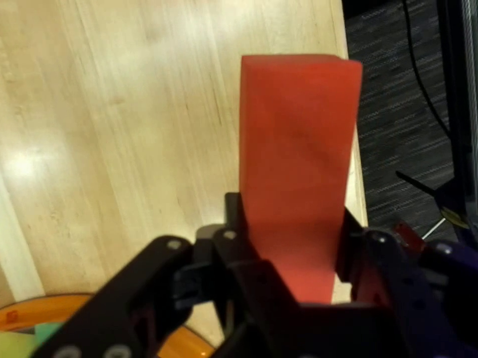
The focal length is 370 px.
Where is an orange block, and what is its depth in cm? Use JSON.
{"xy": [300, 87], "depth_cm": 12.0}
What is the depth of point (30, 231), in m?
0.282
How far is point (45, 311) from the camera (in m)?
0.279
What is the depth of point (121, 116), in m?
0.259
